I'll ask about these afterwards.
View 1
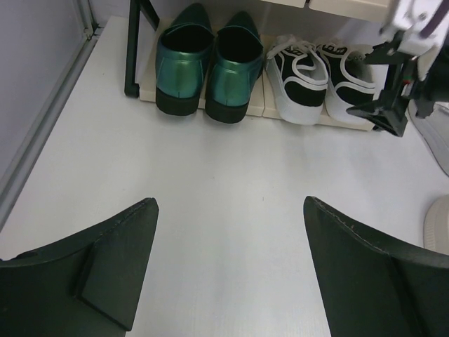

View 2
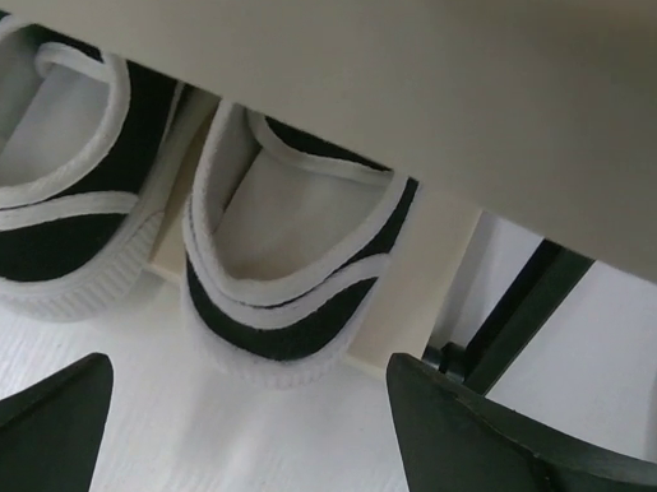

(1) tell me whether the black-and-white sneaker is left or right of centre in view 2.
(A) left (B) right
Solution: (A)
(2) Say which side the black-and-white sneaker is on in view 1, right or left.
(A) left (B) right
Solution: (B)
